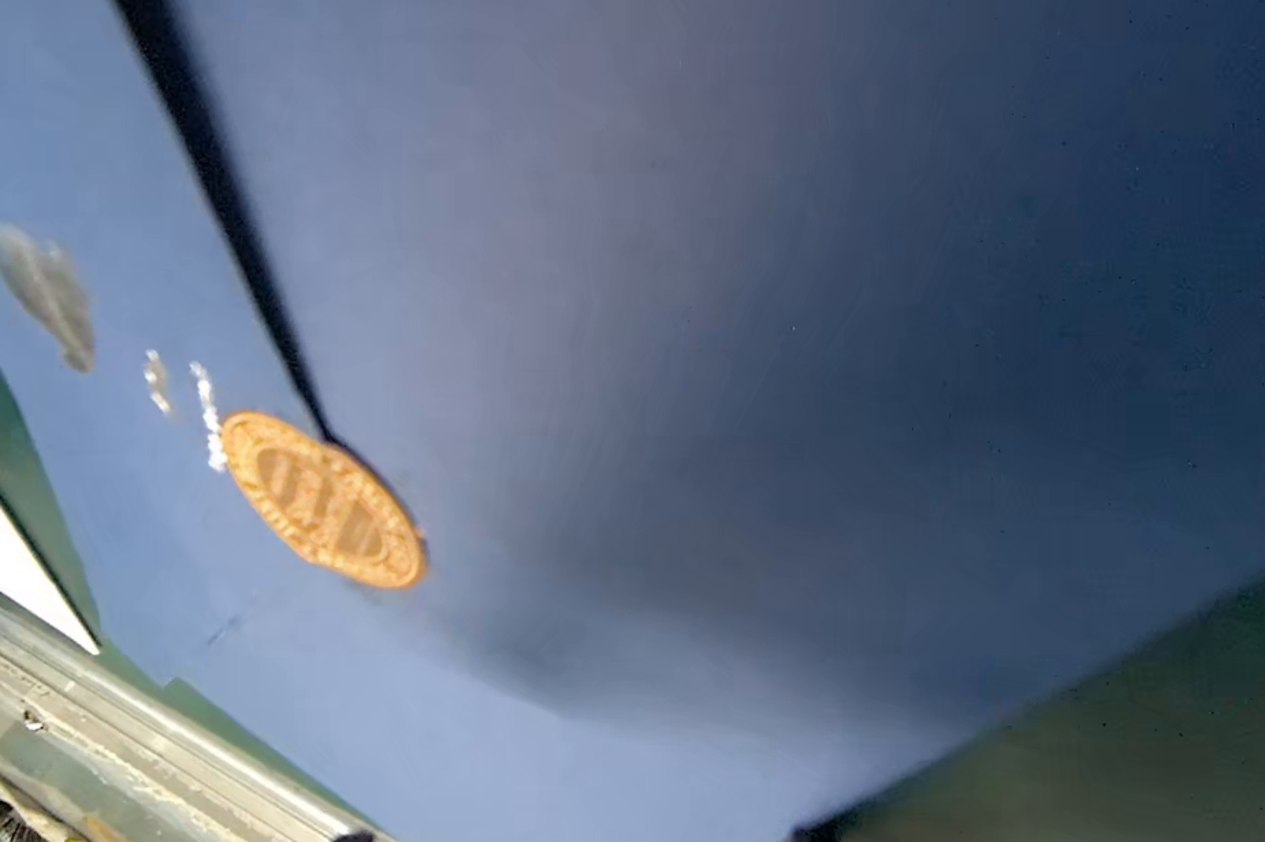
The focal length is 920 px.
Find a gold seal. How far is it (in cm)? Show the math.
Pixel: (307, 484)
Edge pixels: (235, 414), (407, 586)
Span in the image = √((407 − 235)² + (586 − 414)²) = 243 px
True span ≈ 2.6 cm
Depth = focal length × true span / span in the image = 920 × 2.6 / 243 = 9.8 cm
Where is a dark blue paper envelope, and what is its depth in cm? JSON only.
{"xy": [973, 92], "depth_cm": 4.2}
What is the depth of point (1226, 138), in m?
0.04
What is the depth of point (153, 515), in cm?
13.6
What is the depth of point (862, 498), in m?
0.06
